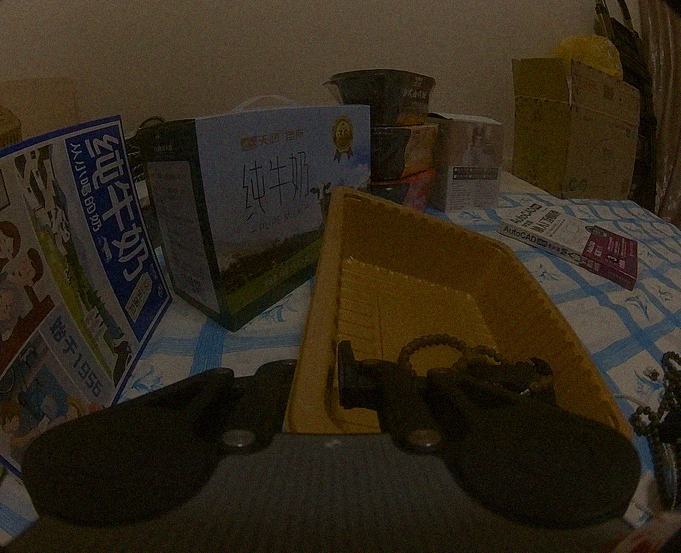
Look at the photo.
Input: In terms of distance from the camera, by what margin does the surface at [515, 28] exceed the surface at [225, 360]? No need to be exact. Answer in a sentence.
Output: The additional distance from the camera to the surface at [515, 28], beyond the surface at [225, 360], is 58 centimetres.
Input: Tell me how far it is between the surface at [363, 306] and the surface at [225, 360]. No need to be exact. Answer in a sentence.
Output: Measured in 3D, the distance from the surface at [363, 306] to the surface at [225, 360] is 13 centimetres.
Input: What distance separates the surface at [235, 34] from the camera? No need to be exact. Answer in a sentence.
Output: Along the camera's viewing axis, the surface at [235, 34] is 84 centimetres out.
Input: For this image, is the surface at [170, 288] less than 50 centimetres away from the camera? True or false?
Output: true
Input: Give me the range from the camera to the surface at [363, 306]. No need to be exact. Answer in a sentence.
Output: The surface at [363, 306] has a depth from the camera of 26 centimetres.
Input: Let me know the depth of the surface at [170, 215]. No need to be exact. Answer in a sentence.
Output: The z-distance from the camera to the surface at [170, 215] is 28 centimetres.
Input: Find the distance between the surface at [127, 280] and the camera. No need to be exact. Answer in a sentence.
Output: The surface at [127, 280] is at a depth of 26 centimetres.
